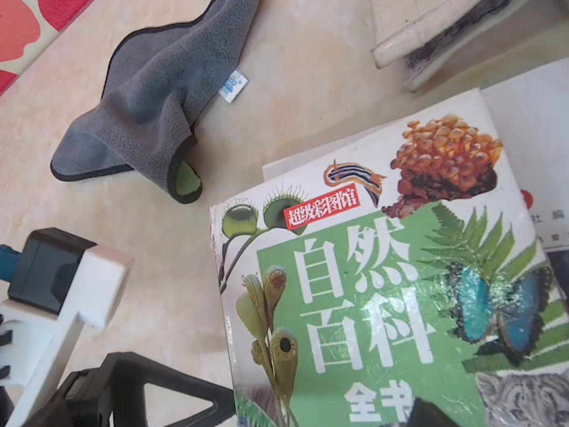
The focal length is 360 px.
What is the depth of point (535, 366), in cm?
14.7
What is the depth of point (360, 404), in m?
0.181
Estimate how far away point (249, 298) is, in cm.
21.9
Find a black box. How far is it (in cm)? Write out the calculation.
Pixel: (51, 272)
Endpoints: (35, 307), (64, 232)
Size in the image = √((64 - 35)² + (307 - 232)²) = 80 px
Actual size ≈ 3.2 cm
Distance from the camera = focal length × actual size / size in the image = 360 × 3.2 / 80 = 14.4 cm
